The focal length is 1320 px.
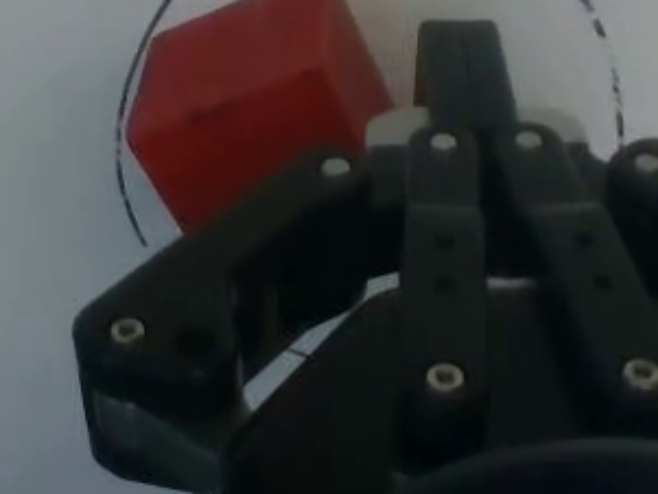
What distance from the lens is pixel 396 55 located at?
330 mm

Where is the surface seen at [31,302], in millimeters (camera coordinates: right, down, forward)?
(-87, 16, 385)

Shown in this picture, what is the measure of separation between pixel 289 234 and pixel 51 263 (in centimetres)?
20.7

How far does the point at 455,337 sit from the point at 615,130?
0.212m

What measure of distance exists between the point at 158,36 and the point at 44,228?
0.255 ft

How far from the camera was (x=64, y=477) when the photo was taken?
17.01 inches

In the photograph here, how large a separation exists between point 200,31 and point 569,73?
9.4cm

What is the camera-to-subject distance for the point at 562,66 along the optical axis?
0.332 metres

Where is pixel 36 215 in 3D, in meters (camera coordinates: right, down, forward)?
(-0.081, -0.009, 0.365)

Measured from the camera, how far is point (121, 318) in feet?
0.538

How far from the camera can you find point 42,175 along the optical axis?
1.171 ft

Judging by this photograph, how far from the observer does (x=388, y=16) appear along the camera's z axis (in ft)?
1.063

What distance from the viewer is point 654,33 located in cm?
32.7

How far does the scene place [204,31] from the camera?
0.995 ft

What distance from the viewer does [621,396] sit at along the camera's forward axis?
133mm

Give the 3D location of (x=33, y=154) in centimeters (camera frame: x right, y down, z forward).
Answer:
(-7.8, -2.5, 35.2)
